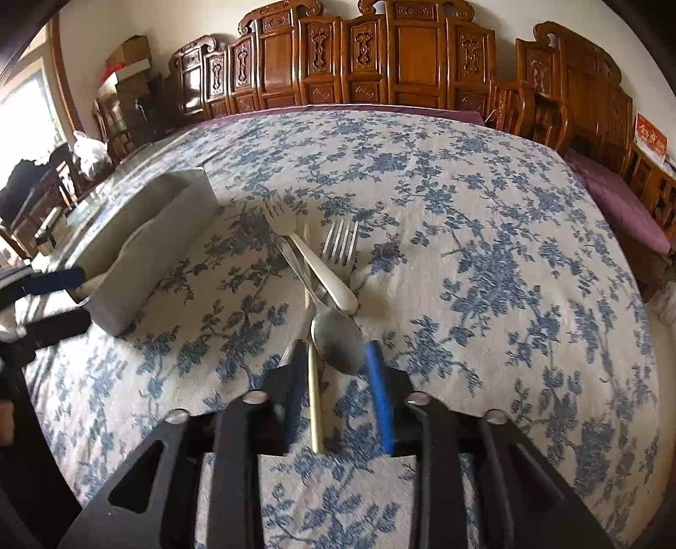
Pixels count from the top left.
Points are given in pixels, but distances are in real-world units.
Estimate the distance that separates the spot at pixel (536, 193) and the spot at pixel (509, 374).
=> about 27.3 cm
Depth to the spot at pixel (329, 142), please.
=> about 38.3 cm
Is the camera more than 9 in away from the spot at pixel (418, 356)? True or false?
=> false
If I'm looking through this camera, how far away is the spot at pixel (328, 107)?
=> about 94.9 cm
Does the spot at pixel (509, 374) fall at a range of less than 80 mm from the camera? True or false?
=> false
